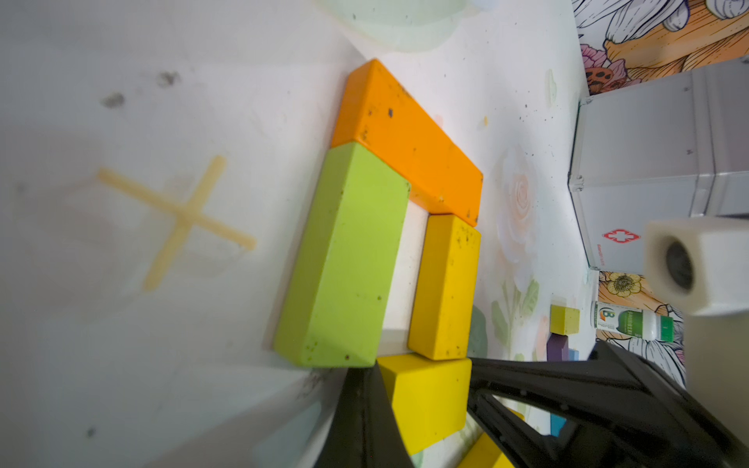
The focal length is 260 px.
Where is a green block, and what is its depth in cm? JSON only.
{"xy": [329, 332], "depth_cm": 7.3}
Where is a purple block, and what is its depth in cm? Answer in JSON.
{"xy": [558, 348], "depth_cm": 28.2}
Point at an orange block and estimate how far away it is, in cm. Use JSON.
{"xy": [383, 121], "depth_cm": 8.6}
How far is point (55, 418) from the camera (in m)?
0.048
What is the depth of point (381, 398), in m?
0.075
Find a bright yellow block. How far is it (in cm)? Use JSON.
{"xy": [425, 385], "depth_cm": 10.3}
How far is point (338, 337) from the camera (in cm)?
7.5
